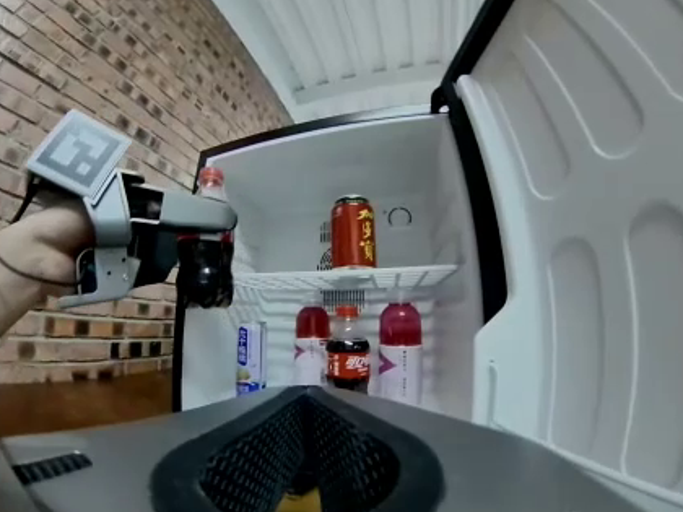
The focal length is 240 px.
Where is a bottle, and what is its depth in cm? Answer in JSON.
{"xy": [348, 348], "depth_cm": 30.5}
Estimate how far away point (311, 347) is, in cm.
40.5
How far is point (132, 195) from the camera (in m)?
0.176
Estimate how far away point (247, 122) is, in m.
1.151
